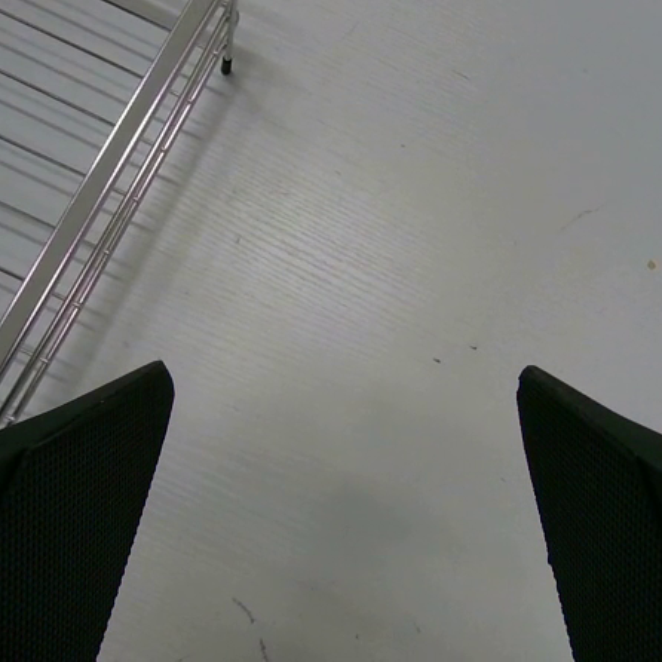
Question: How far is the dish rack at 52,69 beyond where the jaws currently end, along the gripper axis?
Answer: Approx. 0.227 m

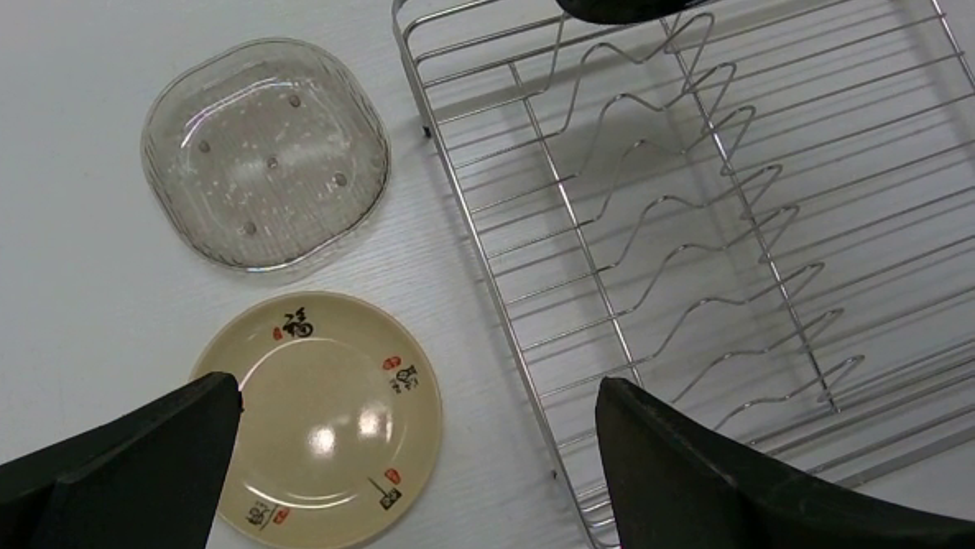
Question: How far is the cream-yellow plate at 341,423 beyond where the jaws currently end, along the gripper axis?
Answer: Approx. 0.116 m

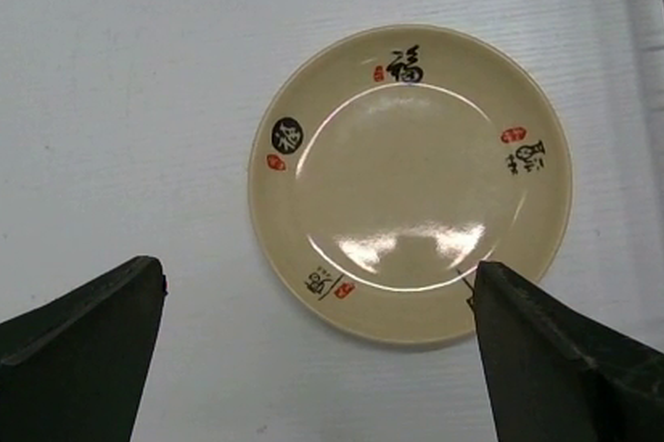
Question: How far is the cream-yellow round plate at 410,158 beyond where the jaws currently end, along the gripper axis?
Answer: Approx. 0.133 m

